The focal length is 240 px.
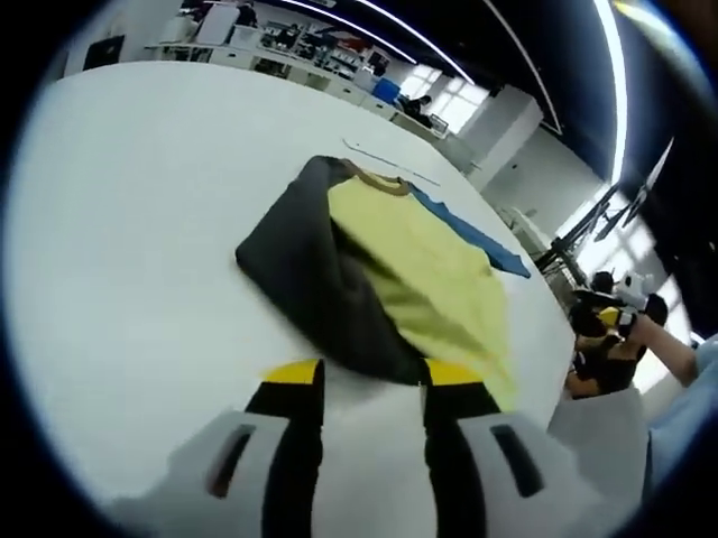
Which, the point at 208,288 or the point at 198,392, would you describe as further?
the point at 208,288

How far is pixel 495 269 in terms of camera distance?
417mm

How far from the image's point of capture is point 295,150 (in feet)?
1.001

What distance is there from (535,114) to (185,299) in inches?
196.72

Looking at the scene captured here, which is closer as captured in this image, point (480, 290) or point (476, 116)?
point (480, 290)

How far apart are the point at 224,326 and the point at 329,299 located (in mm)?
73

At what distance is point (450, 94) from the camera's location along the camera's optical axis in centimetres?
452.3

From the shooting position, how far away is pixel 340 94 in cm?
183.2

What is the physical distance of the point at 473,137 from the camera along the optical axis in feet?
11.822

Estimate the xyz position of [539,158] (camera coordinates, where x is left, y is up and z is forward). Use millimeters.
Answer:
(-3442, 2158, 3524)

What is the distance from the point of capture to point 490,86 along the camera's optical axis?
3.623 metres

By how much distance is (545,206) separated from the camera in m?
3.545

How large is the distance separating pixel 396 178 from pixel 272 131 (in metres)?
0.237

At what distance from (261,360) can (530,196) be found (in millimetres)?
5103

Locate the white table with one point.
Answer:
(123, 224)

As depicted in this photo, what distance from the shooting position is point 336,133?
44.4 centimetres

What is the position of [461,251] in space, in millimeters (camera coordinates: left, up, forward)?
(-145, 21, 352)

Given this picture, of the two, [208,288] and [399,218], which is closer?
[208,288]
